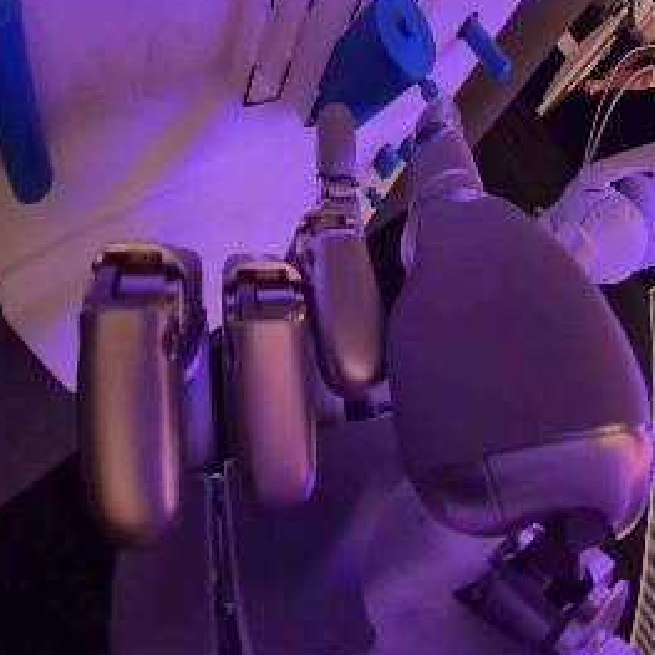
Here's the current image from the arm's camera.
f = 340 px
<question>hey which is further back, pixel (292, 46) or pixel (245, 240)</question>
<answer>Pixel (245, 240), I'd say.</answer>
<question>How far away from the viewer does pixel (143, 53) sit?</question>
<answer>Close to 0.085 m.</answer>
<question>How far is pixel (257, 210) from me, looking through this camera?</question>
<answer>The depth is 0.226 m.</answer>
